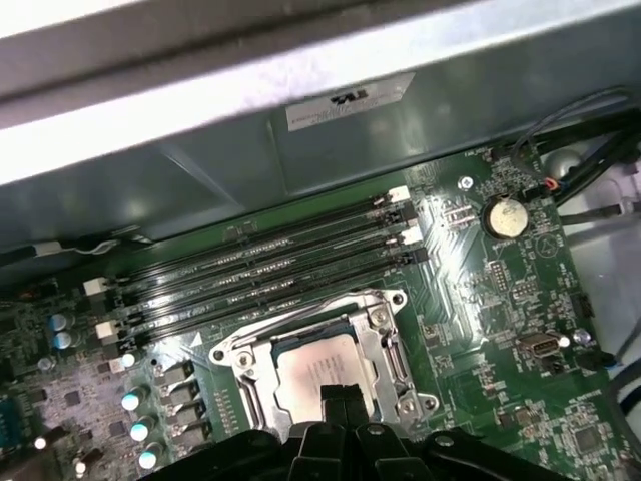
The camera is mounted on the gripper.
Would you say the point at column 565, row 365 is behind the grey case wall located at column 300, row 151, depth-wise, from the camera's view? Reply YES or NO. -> YES
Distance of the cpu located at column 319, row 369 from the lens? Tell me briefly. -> Looks like 192 mm.
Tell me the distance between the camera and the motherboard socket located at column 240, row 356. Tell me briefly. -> Roughly 193 mm.
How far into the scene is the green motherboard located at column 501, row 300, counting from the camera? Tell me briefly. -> That's 206 mm.
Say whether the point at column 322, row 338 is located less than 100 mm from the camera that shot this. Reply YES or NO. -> NO
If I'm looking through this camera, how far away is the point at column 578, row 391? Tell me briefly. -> 206 mm.
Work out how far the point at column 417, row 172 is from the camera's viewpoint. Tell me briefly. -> It's 206 mm away.
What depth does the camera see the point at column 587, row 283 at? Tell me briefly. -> Estimated at 222 mm.
